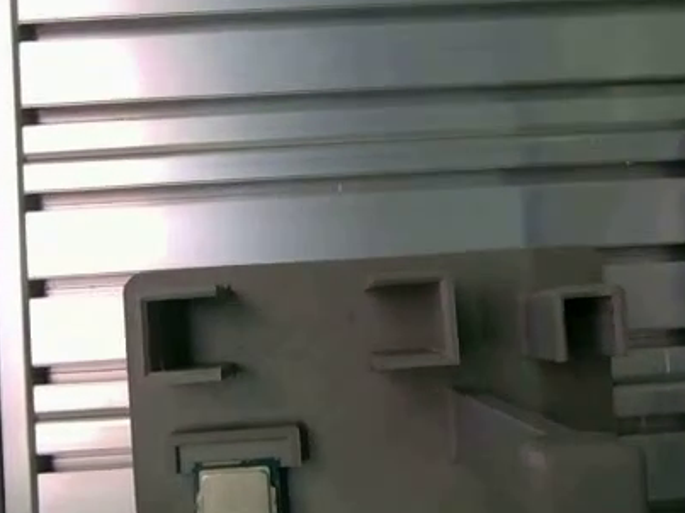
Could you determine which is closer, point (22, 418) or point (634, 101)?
point (22, 418)

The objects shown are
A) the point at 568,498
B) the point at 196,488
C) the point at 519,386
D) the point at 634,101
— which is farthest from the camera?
the point at 634,101

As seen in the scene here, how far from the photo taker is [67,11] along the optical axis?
12.41 inches

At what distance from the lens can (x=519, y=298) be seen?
1.003 feet

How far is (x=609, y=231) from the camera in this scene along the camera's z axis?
0.32m

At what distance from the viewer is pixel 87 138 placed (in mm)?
311

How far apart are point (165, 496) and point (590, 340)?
19.8cm

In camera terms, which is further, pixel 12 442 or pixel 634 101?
pixel 634 101

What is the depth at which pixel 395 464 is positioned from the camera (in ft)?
0.97

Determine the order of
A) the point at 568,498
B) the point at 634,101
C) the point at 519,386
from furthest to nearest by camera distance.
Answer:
1. the point at 634,101
2. the point at 519,386
3. the point at 568,498

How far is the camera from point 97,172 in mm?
310

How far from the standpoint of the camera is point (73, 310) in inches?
11.94

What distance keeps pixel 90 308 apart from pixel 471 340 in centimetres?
17.4

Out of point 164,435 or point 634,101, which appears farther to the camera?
point 634,101

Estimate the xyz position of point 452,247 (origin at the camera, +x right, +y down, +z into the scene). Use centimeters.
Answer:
(5.1, -0.4, 31.3)

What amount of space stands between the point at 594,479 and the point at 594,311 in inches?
5.33

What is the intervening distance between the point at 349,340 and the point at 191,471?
89 millimetres

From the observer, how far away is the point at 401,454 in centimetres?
29.7

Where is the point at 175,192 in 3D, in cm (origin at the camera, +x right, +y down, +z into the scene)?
(-7.7, -2.9, 31.2)

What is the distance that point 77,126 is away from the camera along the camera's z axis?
0.31 meters

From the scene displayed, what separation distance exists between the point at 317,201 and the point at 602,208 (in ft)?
0.44

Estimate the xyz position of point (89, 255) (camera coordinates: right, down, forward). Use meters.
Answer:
(-0.116, 0.000, 0.305)

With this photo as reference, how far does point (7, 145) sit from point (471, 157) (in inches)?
8.46
